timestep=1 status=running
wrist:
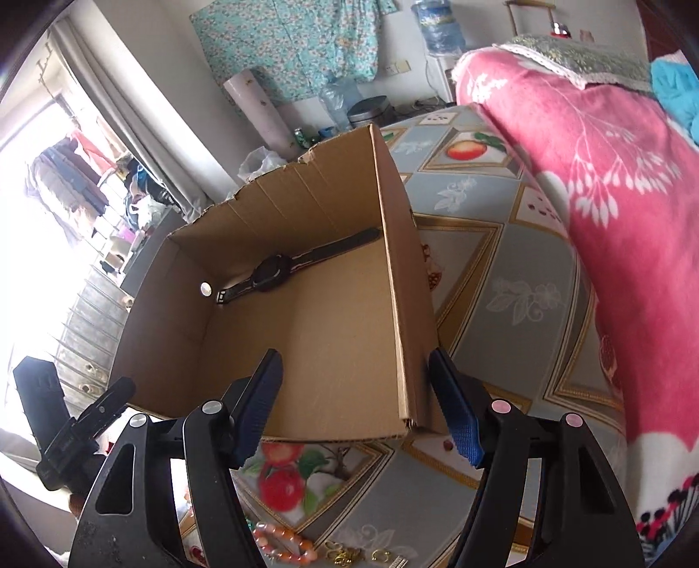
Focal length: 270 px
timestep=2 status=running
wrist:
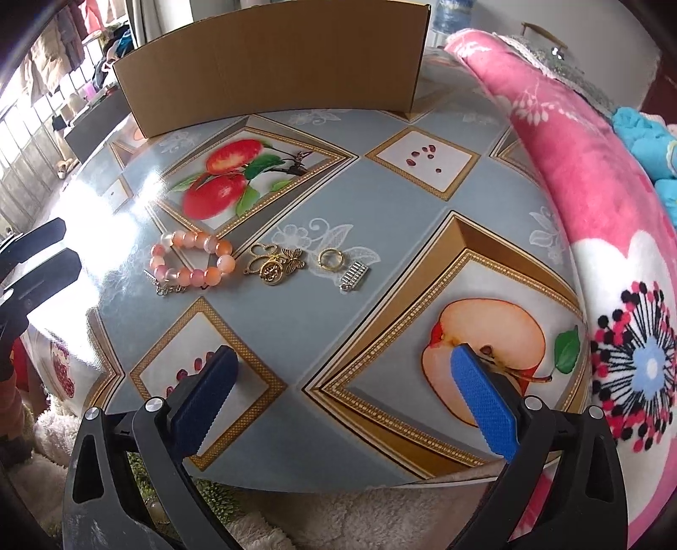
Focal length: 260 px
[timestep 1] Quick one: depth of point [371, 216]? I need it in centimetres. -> Approx. 27 centimetres.
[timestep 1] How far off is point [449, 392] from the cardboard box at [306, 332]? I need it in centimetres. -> Approx. 18 centimetres.
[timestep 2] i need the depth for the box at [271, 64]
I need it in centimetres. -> Approx. 16 centimetres.
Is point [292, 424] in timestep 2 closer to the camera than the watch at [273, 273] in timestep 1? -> Yes.
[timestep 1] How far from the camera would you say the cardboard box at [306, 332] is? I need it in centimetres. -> Approx. 25 centimetres.
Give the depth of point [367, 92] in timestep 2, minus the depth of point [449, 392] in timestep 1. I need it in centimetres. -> 10 centimetres.
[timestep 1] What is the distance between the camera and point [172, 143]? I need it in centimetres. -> Approx. 125 centimetres.
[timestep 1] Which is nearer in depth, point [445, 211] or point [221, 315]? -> Point [445, 211].
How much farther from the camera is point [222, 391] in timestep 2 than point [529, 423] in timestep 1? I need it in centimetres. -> 3 centimetres.
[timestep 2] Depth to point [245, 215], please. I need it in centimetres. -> Approx. 15 centimetres.
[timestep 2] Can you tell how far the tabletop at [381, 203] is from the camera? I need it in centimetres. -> Approx. 15 centimetres.
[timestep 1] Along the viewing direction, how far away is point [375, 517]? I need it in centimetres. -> Approx. 14 centimetres.
